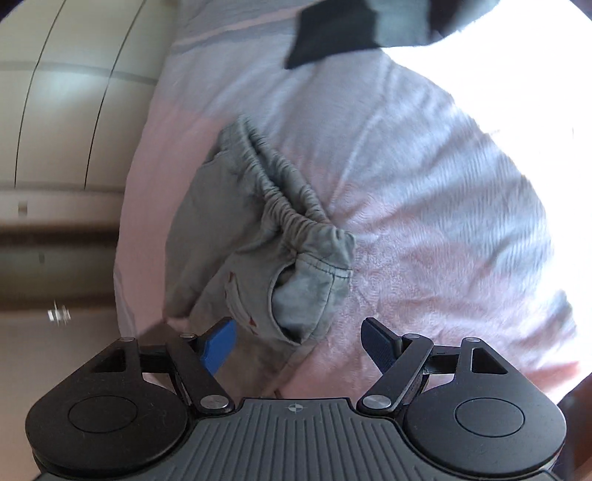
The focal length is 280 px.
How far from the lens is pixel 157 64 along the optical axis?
1.47 meters

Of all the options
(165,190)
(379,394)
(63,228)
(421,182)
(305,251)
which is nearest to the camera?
(379,394)

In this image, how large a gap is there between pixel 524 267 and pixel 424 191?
129 mm

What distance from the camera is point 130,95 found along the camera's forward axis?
4.861ft

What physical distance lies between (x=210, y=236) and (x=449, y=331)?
1.521ft

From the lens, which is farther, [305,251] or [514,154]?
[305,251]

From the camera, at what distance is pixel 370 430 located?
1.90 inches

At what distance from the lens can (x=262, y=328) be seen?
16.05 inches

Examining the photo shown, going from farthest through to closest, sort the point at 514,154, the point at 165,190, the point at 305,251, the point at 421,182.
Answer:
the point at 165,190
the point at 305,251
the point at 421,182
the point at 514,154

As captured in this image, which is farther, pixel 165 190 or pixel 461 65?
pixel 165 190

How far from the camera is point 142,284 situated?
0.94m

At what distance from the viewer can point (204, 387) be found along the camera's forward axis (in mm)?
63

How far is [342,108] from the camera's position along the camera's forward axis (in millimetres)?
319

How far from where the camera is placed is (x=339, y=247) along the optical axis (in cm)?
31.4

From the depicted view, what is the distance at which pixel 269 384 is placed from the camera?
0.41m

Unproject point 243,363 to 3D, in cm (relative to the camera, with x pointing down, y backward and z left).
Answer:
(18.9, -45.3, 9.5)

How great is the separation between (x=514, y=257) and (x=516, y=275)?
0.058 feet

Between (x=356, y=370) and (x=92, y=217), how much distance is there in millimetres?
2249

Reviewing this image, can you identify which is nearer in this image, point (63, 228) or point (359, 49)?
point (359, 49)

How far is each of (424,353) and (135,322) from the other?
1274 millimetres

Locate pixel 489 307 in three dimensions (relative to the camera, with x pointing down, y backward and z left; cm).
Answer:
(4.9, -21.6, -18.6)

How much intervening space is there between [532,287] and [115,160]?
91.24 inches

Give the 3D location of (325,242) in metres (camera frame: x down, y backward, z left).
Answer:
(-0.017, -0.325, -0.033)
